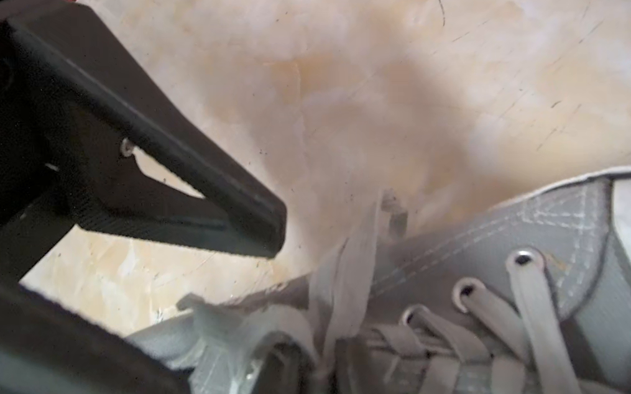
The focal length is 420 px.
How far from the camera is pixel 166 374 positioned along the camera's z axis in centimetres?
7.5

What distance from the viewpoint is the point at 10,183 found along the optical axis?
11.4 centimetres

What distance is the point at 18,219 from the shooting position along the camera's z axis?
115mm

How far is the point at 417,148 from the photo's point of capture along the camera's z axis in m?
0.186

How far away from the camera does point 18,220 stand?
4.56 inches

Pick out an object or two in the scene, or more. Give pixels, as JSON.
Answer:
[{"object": "lace", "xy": [348, 278]}]

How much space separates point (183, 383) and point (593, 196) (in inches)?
4.29

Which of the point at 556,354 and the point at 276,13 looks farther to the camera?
the point at 276,13

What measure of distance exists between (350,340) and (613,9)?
0.537 ft

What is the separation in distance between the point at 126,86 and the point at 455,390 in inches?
4.13

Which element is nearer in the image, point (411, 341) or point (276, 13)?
point (411, 341)

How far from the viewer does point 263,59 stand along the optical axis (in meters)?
0.258

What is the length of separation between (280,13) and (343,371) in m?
0.234

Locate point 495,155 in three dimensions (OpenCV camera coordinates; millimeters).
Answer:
(72, -16, 168)

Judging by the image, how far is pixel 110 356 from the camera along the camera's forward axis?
0.071 m

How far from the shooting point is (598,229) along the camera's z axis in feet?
0.357

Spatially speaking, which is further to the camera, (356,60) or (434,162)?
(356,60)

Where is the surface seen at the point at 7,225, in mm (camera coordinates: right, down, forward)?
(-82, 6, 112)
